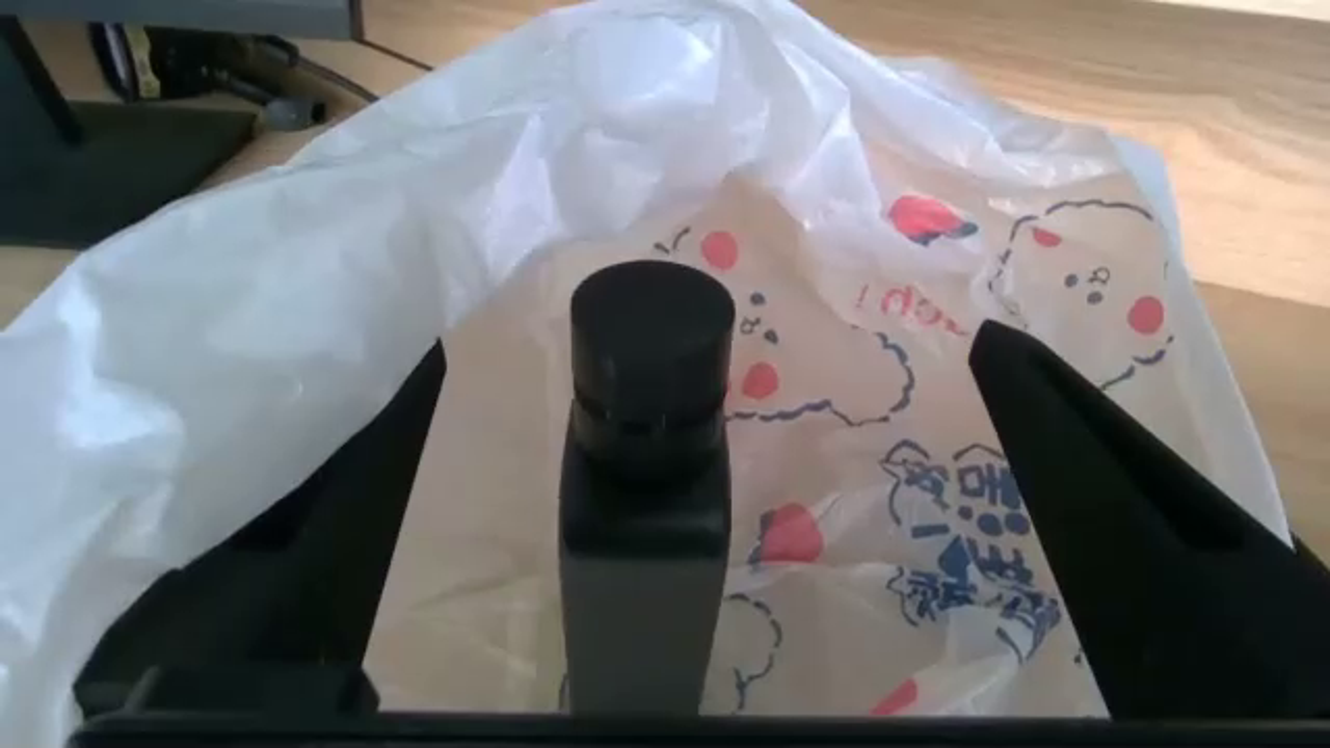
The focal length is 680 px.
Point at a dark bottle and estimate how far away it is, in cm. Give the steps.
Pixel: (647, 518)
Endpoints: (560, 486), (730, 489)
Span in the image = √((730 − 560)² + (489 − 486)²) = 170 px
Physical span ≈ 3.2 cm
Distance = focal length × physical span / span in the image = 680 × 3.2 / 170 = 12.8 cm
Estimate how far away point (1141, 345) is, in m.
0.193
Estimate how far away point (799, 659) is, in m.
0.205
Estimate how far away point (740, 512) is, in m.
0.244
